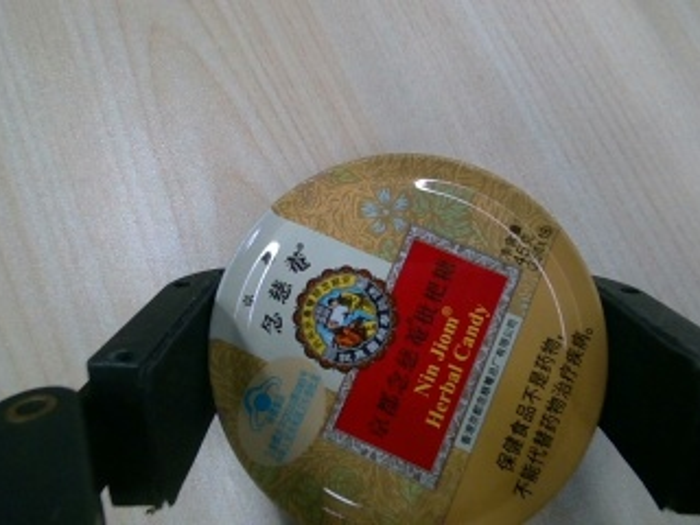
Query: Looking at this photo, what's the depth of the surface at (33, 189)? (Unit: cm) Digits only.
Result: 11
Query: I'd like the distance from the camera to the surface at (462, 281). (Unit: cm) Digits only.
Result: 7
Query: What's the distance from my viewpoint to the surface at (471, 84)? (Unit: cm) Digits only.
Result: 11
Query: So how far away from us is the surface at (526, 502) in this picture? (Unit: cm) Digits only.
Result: 7
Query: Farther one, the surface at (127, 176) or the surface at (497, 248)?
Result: surface at (127, 176)
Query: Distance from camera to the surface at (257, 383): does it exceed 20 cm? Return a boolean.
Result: False
